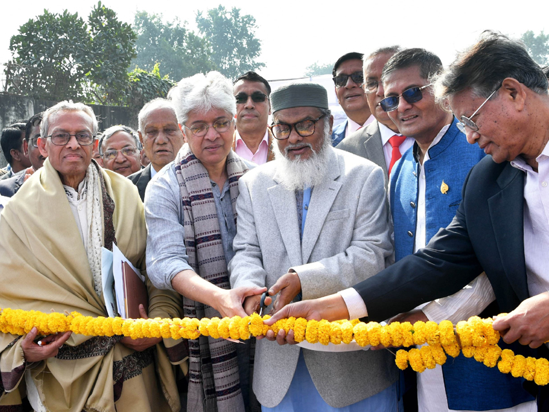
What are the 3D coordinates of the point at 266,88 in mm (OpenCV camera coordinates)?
(-86, -1122, 4961)

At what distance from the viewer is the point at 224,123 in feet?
10.3

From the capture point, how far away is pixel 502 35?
95.5 inches

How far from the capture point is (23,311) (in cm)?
276

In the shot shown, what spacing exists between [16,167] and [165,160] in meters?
2.42

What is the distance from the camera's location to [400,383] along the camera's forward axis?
10.4 feet

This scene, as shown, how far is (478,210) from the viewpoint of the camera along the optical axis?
2539 millimetres

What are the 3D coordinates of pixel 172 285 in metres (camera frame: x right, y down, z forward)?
(-0.57, 0.44, 2.83)

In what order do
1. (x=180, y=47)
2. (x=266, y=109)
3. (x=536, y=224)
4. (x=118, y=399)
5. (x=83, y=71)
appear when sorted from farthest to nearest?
(x=180, y=47), (x=83, y=71), (x=266, y=109), (x=118, y=399), (x=536, y=224)

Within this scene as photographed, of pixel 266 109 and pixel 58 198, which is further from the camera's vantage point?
pixel 266 109

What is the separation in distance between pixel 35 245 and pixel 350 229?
69.7 inches

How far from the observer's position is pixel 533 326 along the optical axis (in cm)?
223

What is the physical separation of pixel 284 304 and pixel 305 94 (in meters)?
1.17

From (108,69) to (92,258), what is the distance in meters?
15.2

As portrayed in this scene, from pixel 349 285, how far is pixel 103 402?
1472 mm

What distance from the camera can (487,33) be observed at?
2437 millimetres

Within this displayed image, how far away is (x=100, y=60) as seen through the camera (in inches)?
649

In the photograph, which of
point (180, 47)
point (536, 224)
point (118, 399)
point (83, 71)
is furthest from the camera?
point (180, 47)

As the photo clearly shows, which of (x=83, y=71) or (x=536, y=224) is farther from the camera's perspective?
(x=83, y=71)

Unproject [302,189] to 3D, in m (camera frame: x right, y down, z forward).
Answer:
(0.15, -0.09, 2.89)

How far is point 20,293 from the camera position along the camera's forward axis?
282 cm

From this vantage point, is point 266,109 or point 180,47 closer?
point 266,109

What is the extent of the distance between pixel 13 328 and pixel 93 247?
0.63 m
